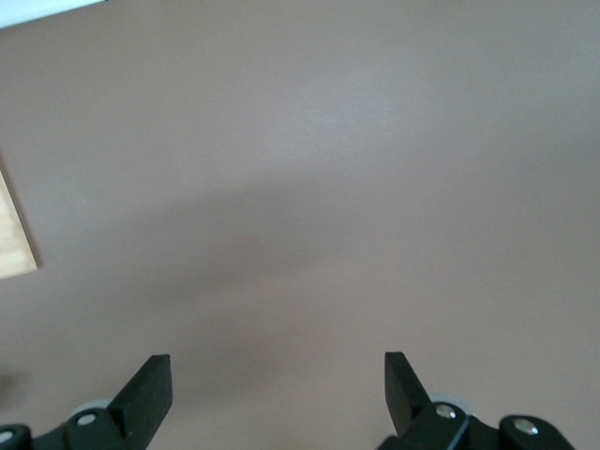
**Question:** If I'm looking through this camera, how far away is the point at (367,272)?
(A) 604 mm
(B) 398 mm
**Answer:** A

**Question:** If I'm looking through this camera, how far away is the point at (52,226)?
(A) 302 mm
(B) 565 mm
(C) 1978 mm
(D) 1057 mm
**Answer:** B

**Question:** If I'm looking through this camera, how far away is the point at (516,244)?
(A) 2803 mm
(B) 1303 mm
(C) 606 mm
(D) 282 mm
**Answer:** C

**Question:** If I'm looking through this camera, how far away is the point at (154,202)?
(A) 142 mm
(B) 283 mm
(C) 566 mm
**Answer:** C

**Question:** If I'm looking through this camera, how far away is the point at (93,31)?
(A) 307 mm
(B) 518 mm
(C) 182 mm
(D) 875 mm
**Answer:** B

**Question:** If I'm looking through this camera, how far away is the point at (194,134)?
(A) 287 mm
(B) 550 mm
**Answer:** B

